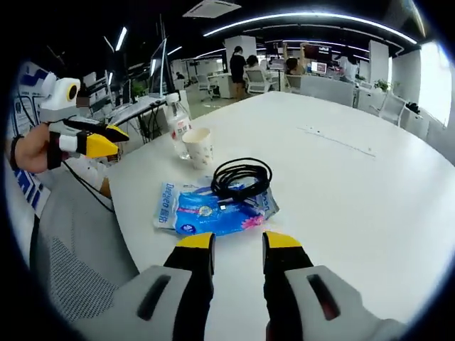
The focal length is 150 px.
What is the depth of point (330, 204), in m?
0.23
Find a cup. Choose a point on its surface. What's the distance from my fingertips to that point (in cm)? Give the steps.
Where the fingertips would meet: at (246, 228), depth ≈ 12.8 cm
Cup: at (201, 147), depth ≈ 30.7 cm
Ahead = object depth − fingertip depth = 30.7 − 12.8 = 17.9 cm
Right of the fingertips ≈ -8.0 cm
Down from the fingertips ≈ -9.6 cm
Distance = √(ahead² + right² + down²) = √(17.9² + (-8.0)² + (-9.6)²) = 21.8 cm
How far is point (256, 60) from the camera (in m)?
2.33
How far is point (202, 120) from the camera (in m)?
0.63
